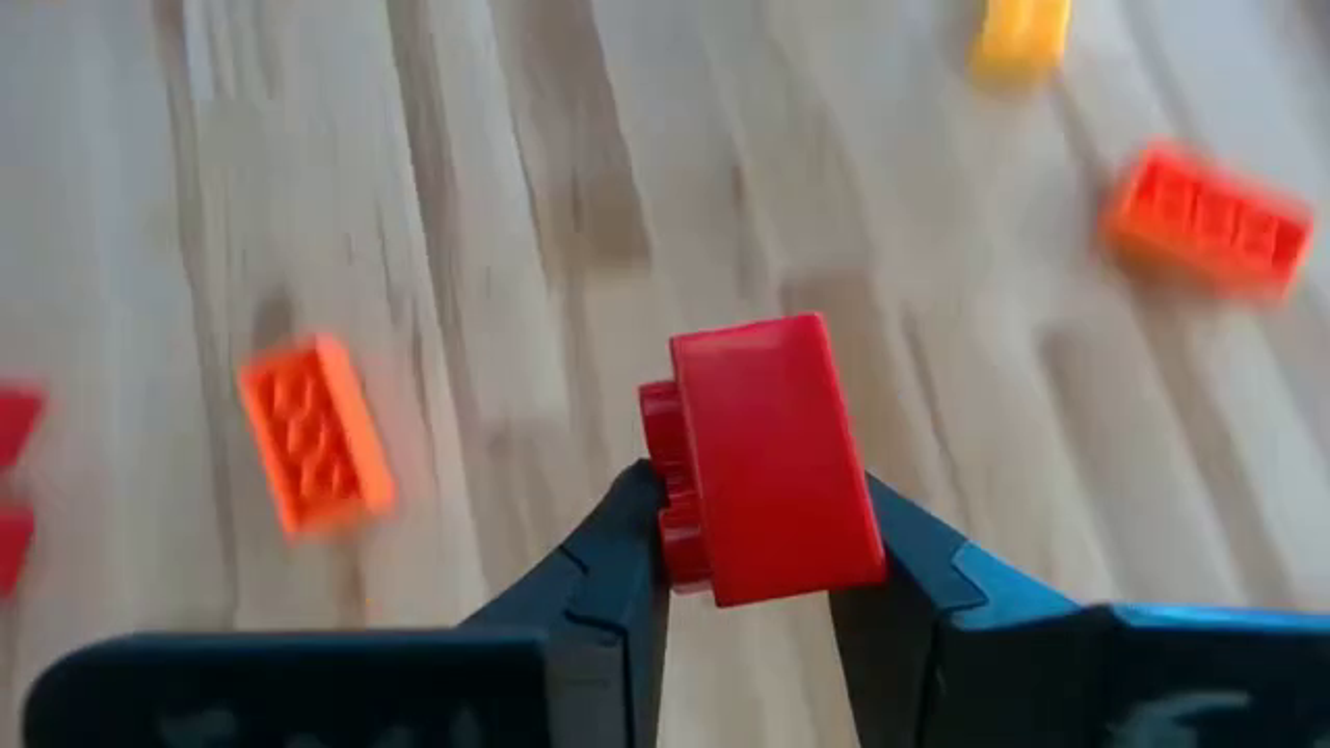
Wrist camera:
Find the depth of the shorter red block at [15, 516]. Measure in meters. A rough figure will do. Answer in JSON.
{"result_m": 0.25}
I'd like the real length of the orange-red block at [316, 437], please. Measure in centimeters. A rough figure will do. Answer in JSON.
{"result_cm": 7}
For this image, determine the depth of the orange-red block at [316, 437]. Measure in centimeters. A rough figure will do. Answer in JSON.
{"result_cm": 24}
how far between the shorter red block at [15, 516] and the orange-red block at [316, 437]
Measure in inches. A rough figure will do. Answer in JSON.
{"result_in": 5}
